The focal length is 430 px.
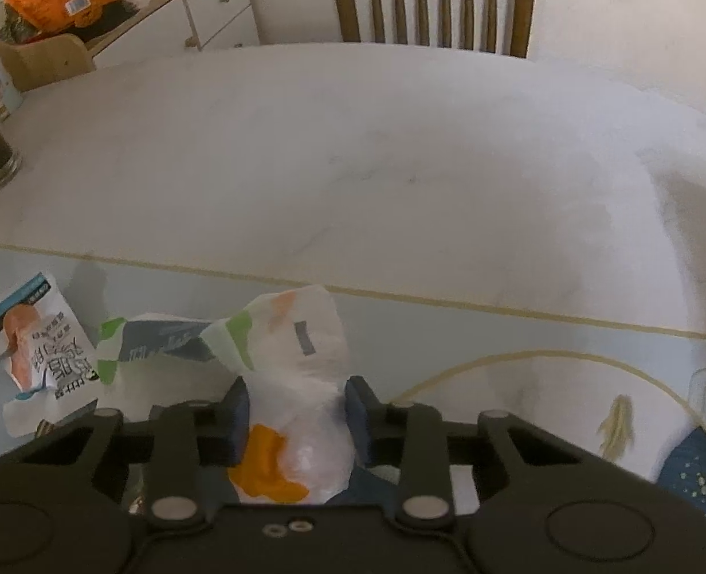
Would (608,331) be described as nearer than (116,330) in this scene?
No

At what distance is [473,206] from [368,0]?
815 mm

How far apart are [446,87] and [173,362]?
1.052 ft

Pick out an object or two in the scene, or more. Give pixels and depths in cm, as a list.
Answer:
- white bag (294, 382): 12.7 cm

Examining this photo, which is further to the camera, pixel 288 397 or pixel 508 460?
pixel 288 397

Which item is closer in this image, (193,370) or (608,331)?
(193,370)

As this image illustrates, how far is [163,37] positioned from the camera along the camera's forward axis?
62.0cm

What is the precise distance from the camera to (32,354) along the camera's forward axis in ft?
0.635

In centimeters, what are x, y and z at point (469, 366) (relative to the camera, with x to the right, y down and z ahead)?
(5.6, 3.7, 19.6)

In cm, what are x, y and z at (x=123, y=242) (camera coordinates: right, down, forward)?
(-15.6, -3.1, 26.0)

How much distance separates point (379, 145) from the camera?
0.295 m

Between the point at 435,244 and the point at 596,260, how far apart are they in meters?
0.101

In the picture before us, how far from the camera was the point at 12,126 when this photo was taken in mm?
420

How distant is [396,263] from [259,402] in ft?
0.420

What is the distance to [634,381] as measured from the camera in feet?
0.596

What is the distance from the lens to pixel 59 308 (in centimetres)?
21.9

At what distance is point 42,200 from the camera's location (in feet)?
0.992

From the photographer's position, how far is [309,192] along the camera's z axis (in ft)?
0.890
